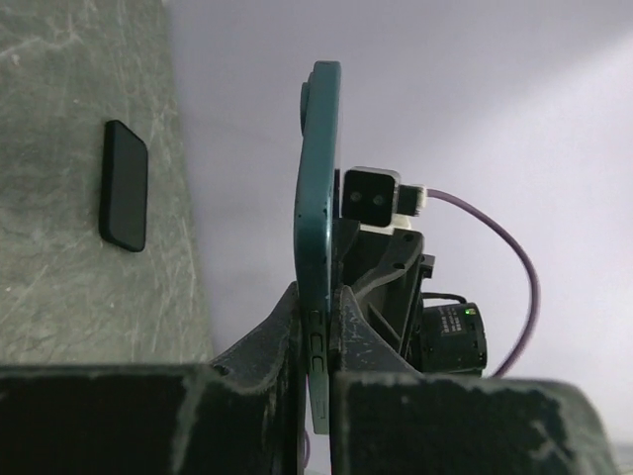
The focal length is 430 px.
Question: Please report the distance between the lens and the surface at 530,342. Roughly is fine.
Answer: 0.77 m.

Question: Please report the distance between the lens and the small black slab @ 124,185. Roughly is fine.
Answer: 0.52 m.

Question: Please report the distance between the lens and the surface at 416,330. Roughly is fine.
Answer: 0.34 m.

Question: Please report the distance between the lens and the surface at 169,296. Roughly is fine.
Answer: 0.61 m.

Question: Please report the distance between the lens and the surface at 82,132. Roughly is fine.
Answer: 0.47 m.

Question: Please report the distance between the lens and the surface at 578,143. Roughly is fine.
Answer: 0.73 m.

